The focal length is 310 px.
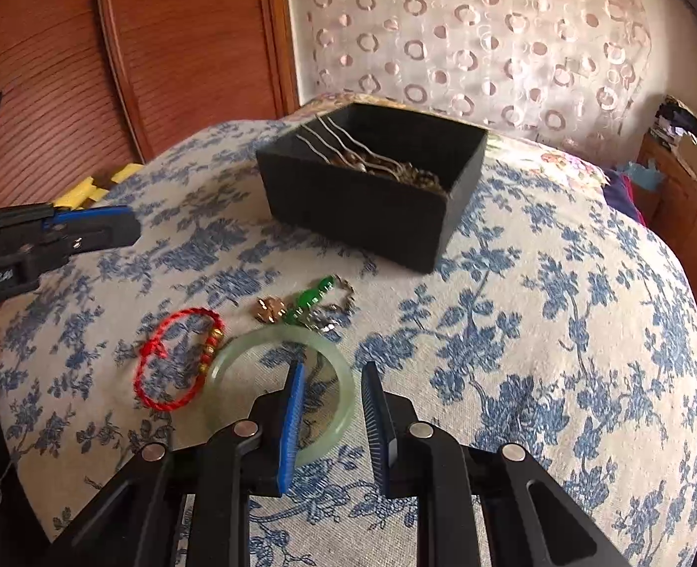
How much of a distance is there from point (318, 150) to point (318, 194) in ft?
0.247

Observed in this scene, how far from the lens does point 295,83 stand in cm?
193.9

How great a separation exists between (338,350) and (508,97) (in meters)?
2.055

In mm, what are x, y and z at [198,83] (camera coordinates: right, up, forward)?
(-498, 692, 783)

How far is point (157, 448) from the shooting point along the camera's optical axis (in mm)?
61

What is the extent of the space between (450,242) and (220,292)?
0.502 ft

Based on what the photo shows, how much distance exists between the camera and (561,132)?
55.96 inches

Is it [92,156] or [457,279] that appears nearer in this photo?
[457,279]

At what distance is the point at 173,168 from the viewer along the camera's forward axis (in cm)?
31.4

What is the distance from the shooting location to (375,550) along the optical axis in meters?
0.085

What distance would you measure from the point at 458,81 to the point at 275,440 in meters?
2.110

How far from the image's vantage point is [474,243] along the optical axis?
0.198 m

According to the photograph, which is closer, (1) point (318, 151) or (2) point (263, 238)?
(2) point (263, 238)

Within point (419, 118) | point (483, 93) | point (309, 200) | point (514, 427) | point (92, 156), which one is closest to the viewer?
point (514, 427)

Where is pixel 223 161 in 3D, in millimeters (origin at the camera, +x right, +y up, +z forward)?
(-139, 140, 307)

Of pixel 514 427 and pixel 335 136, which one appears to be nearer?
pixel 514 427

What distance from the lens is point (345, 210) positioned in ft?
0.586

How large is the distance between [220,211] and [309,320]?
0.142 metres

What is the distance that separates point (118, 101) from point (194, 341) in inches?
35.76

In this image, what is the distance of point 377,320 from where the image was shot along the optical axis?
0.160m

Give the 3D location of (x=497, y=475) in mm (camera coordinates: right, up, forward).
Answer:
(39, -49, 60)

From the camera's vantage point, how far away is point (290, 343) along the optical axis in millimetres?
152

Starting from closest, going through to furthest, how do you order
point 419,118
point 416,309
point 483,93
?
point 416,309
point 419,118
point 483,93
